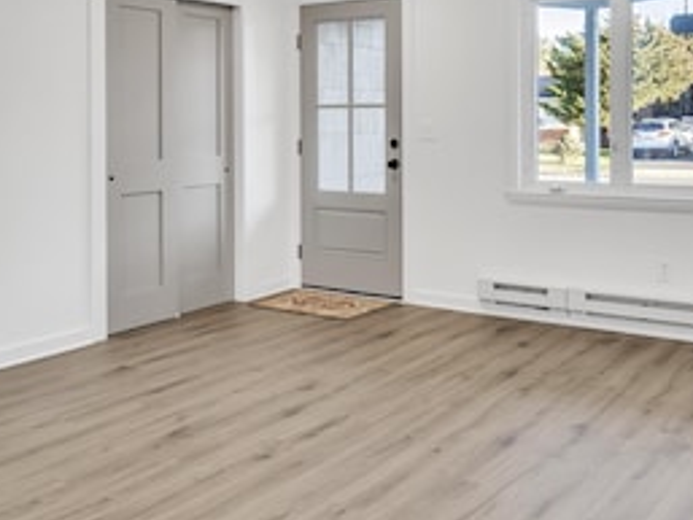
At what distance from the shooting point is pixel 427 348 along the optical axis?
4.63 m

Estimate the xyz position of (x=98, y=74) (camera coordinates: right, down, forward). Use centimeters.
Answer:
(-137, -108, 491)

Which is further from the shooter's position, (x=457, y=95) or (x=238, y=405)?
(x=457, y=95)

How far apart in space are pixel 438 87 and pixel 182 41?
166cm

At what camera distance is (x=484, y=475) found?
3.02 meters

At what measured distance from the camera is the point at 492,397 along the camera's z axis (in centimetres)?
381

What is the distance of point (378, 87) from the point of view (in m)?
5.67

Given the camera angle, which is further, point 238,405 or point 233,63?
point 233,63

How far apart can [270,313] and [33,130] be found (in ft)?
5.90

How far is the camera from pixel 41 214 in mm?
4833

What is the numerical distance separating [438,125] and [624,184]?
1.33 meters

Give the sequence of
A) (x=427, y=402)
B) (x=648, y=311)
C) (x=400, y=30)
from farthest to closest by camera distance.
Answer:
(x=400, y=30) > (x=648, y=311) > (x=427, y=402)

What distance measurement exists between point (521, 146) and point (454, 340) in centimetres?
129

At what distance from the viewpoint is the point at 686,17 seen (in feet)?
14.2

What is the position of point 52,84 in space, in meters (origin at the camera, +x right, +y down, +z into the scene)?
(-1.55, -0.98, 4.77)

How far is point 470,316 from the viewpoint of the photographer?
17.3ft

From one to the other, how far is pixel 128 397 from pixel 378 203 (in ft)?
7.39

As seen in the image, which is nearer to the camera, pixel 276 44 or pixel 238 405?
pixel 238 405

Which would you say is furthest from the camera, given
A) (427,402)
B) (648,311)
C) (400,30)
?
(400,30)

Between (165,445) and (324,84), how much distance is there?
318 centimetres

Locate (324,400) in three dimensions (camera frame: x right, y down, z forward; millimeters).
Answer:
(-69, 617, 3916)

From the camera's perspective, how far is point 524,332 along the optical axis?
4.85 m

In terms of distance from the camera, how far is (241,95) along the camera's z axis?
5.76 meters
